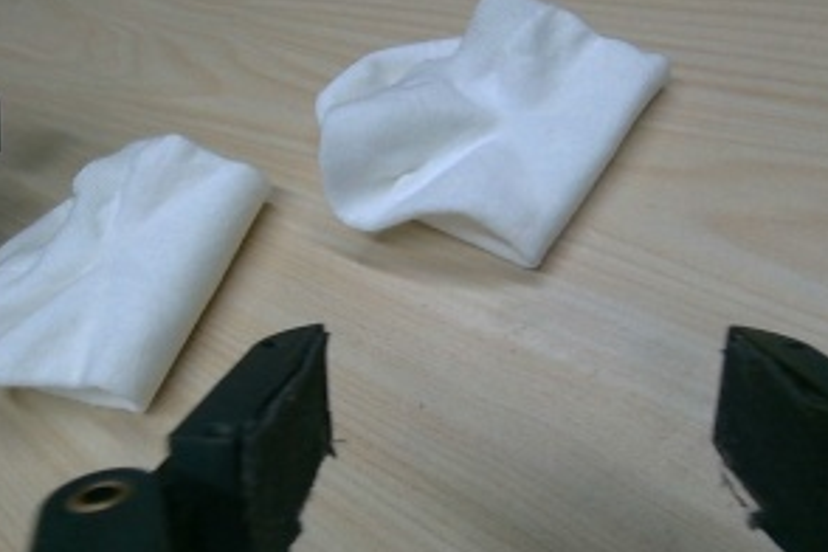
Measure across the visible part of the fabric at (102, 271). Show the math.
True span ≈ 8.3 cm
Endpoints: (36, 388), (178, 138)
Span in the image = √((178 − 36)² + (388 − 138)²) = 288 px
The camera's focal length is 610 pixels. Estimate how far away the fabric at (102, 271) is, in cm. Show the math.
Distance = focal length × true span ÷ span in the image = 610 × 8.3 ÷ 288 = 17.6 cm
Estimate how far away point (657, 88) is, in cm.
18.3
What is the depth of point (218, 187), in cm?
18.6
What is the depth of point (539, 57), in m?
0.184
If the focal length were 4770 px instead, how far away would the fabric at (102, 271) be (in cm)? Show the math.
Distance = focal length × true span ÷ span in the image = 4770 × 8.3 ÷ 288 = 137.5 cm
